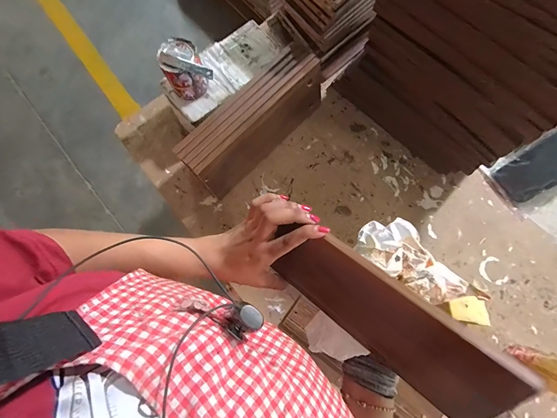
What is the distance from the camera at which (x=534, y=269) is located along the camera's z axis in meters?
0.577

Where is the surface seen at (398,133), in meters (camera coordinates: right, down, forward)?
(0.247, -0.155, 0.614)

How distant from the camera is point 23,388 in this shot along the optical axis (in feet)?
0.546

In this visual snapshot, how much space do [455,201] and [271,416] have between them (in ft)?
1.863

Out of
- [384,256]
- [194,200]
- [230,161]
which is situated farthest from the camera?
[194,200]

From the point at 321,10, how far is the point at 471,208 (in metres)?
0.469

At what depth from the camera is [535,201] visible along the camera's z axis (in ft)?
1.943

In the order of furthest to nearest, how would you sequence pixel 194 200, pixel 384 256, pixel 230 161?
pixel 194 200 → pixel 230 161 → pixel 384 256

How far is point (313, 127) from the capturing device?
0.638 m

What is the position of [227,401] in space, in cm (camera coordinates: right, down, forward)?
(-3.4, 12.9, 20.1)

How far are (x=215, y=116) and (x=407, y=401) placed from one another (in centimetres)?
58.4

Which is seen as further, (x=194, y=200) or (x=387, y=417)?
(x=194, y=200)

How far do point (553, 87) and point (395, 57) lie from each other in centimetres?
22.4

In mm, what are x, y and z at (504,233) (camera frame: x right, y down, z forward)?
(451, 50, 595)

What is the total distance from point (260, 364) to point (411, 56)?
1.660 feet

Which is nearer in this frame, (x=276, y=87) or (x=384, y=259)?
(x=384, y=259)

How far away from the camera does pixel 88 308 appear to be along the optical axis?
8.77 inches

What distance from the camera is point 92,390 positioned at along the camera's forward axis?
0.172 meters

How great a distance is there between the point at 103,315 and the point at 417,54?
0.546 meters

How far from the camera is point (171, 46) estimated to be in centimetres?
47.7

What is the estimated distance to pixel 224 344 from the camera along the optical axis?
0.226 meters

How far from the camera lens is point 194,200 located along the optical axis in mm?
595
